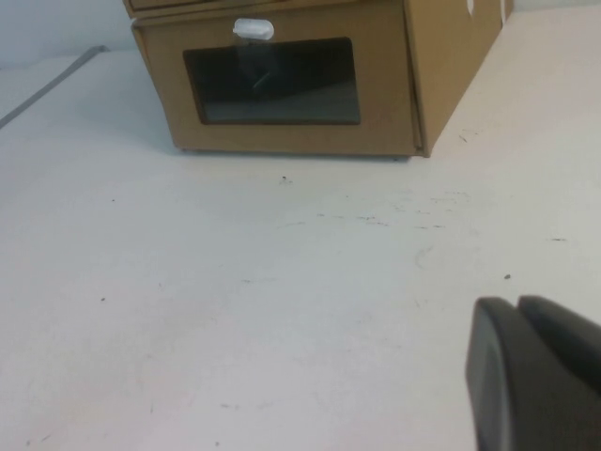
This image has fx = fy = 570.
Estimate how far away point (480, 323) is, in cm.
11.1
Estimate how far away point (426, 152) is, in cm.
48.4
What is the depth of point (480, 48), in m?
0.586
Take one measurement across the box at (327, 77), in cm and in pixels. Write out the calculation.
Actual size ~ 31.4 cm
Endpoints: (152, 77), (472, 77)
Size in the image = 472 - 152 = 320 px
